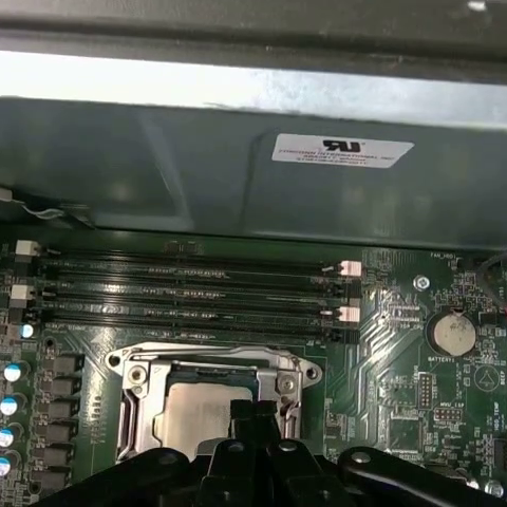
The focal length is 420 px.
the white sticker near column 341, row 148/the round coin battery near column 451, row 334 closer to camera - the white sticker
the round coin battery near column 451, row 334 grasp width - 0.023 m
